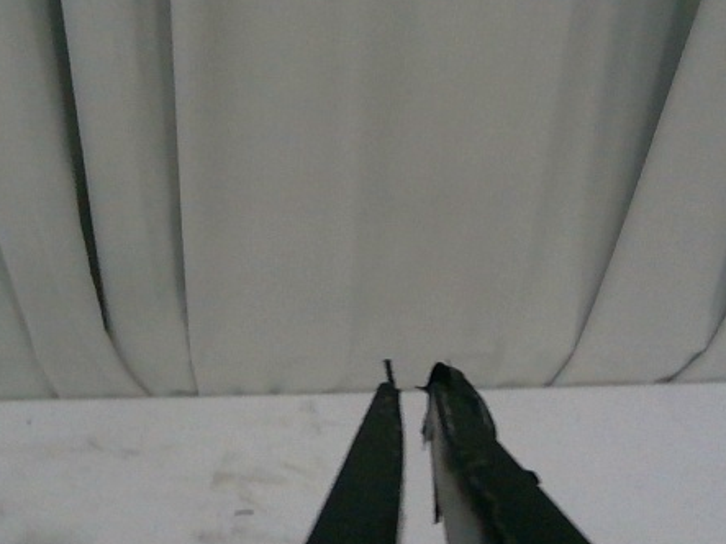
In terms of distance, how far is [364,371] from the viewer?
60.2cm

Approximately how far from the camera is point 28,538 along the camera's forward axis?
47.5 centimetres

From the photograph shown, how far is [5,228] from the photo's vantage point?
0.46 metres

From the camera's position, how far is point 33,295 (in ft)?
1.65

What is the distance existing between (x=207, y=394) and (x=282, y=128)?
28.3 cm

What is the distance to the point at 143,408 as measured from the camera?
597mm

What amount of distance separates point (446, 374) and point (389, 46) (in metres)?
0.36

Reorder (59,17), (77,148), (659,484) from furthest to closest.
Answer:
(659,484) → (77,148) → (59,17)

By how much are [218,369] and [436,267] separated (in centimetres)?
21.7

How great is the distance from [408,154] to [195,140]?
150mm

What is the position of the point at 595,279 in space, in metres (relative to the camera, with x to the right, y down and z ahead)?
(0.192, 0.006, 0.549)

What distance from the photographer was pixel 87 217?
478mm

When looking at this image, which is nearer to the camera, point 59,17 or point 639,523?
point 59,17

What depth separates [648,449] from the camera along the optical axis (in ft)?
1.89

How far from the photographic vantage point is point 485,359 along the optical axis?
1.965ft

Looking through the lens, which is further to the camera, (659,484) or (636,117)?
(659,484)

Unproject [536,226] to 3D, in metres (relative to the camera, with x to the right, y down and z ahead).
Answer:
(0.135, -0.035, 0.513)

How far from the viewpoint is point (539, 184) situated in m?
0.49

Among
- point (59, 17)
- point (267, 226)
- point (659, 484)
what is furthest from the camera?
point (659, 484)

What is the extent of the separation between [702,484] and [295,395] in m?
0.35

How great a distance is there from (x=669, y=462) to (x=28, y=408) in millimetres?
566

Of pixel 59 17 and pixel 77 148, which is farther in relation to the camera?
pixel 77 148

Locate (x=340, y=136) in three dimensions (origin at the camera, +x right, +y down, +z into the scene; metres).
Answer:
(-0.016, -0.095, 0.456)
